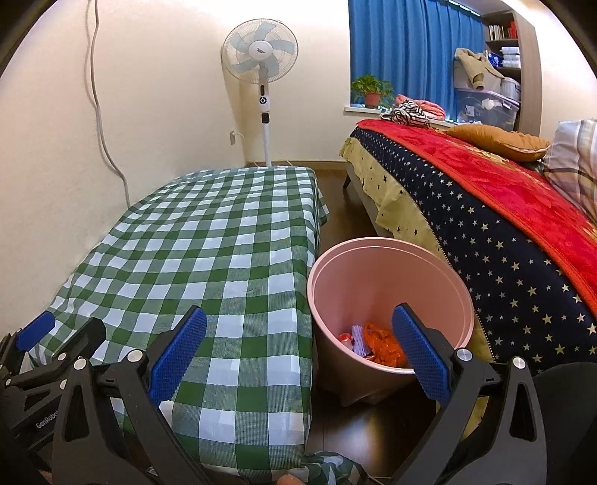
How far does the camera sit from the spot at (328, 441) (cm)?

33.6 centimeters

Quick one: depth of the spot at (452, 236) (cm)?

32.2 centimeters

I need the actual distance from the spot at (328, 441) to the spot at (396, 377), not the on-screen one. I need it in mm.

293 millimeters

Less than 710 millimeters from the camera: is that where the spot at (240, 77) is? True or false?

false

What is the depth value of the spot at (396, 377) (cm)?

20.1 centimeters

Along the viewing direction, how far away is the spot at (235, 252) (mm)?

351 millimeters

